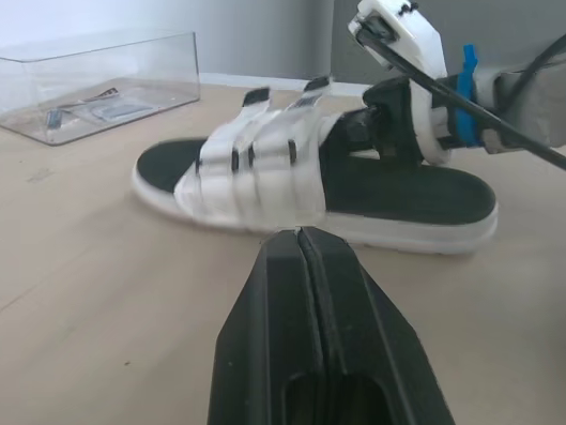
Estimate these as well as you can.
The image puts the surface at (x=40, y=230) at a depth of 31 centimeters.
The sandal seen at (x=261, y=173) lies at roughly 28 centimeters from the camera.
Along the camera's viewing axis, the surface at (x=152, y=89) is 56 centimeters out.
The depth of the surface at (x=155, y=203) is 32 centimeters.
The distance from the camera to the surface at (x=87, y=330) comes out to 22 centimeters.
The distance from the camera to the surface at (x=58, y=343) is 21 centimeters.
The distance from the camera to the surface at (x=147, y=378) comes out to 19 centimeters.
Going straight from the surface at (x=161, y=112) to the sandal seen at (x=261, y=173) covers 36 centimeters.
